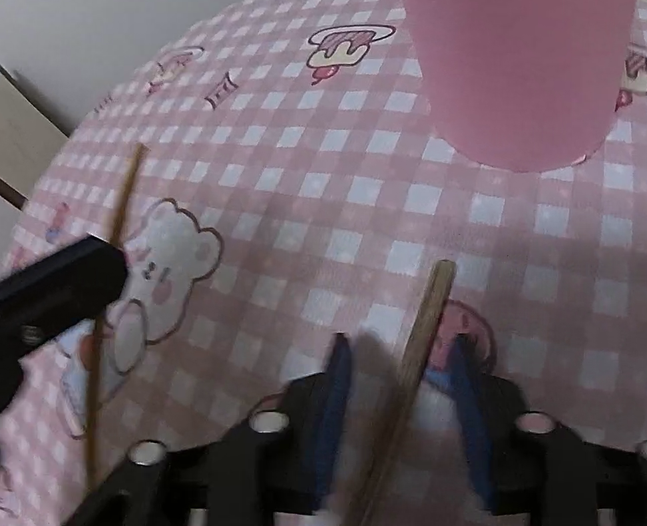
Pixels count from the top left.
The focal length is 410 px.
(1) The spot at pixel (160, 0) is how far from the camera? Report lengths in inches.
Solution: 44.8 inches
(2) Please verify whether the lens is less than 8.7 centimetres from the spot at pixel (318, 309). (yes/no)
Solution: no
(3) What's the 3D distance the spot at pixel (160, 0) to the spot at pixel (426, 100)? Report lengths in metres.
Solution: 1.423 metres
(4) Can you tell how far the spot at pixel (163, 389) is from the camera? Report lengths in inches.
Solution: 6.3 inches
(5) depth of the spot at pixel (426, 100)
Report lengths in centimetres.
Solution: 16.7 centimetres
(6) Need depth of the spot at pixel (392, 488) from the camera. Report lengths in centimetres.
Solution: 11.1 centimetres
